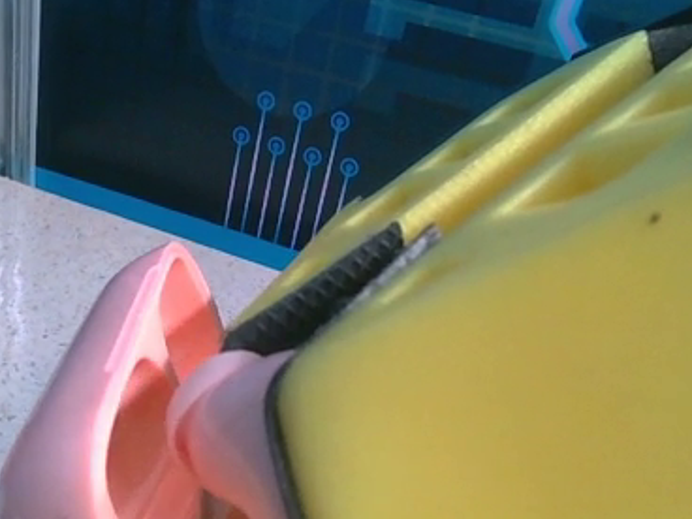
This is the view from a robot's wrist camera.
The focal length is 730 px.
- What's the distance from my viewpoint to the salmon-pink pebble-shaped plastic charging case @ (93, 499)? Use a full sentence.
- The scene depth at the salmon-pink pebble-shaped plastic charging case @ (93, 499) is 2.1in.
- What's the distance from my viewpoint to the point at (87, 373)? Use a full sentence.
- The scene depth at the point at (87, 373) is 2.4in.
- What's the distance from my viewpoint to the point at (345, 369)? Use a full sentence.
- The scene depth at the point at (345, 369) is 2.0in.
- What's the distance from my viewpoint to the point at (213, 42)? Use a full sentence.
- The scene depth at the point at (213, 42) is 26.8in.
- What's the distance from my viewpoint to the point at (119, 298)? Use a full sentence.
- The scene depth at the point at (119, 298) is 2.8in.
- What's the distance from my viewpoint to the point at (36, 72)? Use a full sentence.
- The scene depth at the point at (36, 72) is 28.8in.
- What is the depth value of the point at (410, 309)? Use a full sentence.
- The scene depth at the point at (410, 309) is 1.9in.
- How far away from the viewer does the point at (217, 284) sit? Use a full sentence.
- The depth of the point at (217, 284) is 24.3in.
